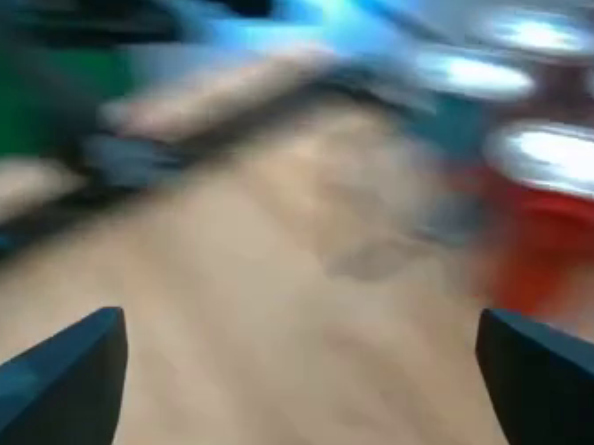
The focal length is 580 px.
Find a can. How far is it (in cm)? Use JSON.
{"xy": [575, 185], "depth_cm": 28.9}
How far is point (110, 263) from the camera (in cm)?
64.2
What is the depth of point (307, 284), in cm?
59.5
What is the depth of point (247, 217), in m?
0.664
